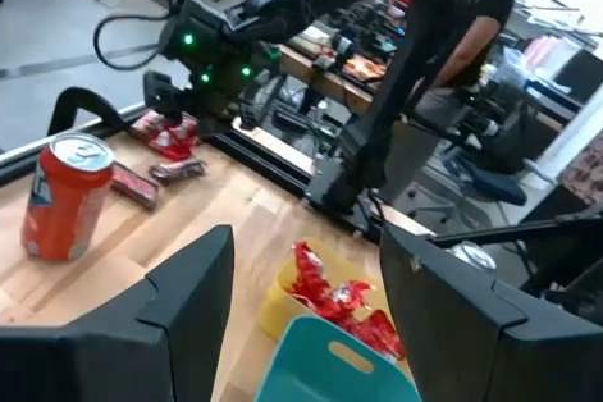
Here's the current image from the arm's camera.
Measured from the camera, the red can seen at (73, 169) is 35.7 centimeters away.
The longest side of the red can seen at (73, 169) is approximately 12.8 centimeters.
